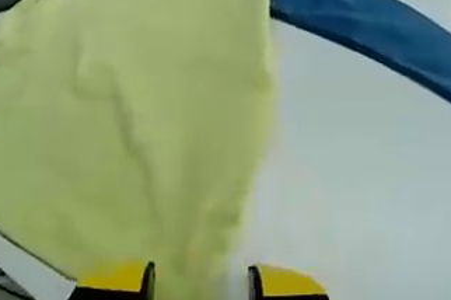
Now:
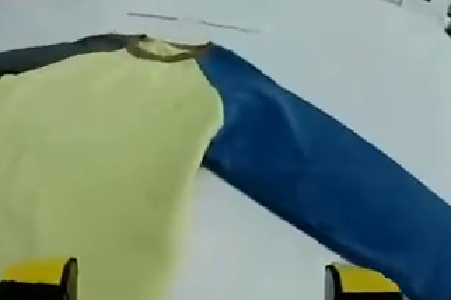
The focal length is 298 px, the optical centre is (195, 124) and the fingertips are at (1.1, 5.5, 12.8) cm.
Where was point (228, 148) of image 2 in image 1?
[286, 2]
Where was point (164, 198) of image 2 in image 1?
[245, 46]
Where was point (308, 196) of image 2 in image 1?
[366, 35]
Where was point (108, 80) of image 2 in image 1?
out of view
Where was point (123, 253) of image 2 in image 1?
[221, 94]
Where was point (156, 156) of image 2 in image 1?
[223, 12]
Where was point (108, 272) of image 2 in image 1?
[211, 115]
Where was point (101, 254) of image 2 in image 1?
[198, 101]
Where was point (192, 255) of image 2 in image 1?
[288, 83]
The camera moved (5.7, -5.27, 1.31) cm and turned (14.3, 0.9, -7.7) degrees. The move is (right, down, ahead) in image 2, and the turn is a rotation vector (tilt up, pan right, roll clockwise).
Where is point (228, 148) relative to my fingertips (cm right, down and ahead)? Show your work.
Same point in image 1: (286, 2)
Lens distortion: too large to triangulate
Estimated depth ≈ 24.3 cm
Right of the camera = (x - centre x) × depth / focal length = (228 - 195) × 24.3 / 298 = 2.7 cm
Down from the camera = (y - centre y) × depth / focal length = (148 - 124) × 24.3 / 298 = 2.0 cm
From the fingertips = (right, down, depth) - fingertips = (2.7, 2.0, 24.3) - (1.1, 5.5, 12.8) = (1.6, -3.5, 11.5) cm
Would closing now pinch that exact spot? no
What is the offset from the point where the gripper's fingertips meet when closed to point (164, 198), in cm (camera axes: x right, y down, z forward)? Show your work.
Same point in image 1: (245, 46)
Lens distortion: small
With the camera's turn undone = (245, 46) rotated by (-14.3, -0.9, 7.7) degrees = (244, 129)
Parallax in x = 244 - 164 = 80 px
Pixels from centre = 244 - 195 = 49 px
Depth = (focal length × move right - pixels from centre × move ahead) / parallax = (298 × 5.7 - 49 × 1.31) / 80 = (1698.6 - 64.19) / 80 = 1634.41 / 80 = 20.4 cm
Right of the camera = (x - centre x) × depth / focal length = (164 - 195) × 20.4 / 298 = -2.1 cm
Down from the camera = (y - centre y) × depth / focal length = (198 - 124) × 20.4 / 298 = 5.1 cm
From the fingertips = (right, down, depth) - fingertips = (-2.1, 5.1, 20.4) - (1.1, 5.5, 12.8) = (-3.2, -0.4, 7.6) cm
Would closing now pinch that exact spot? no
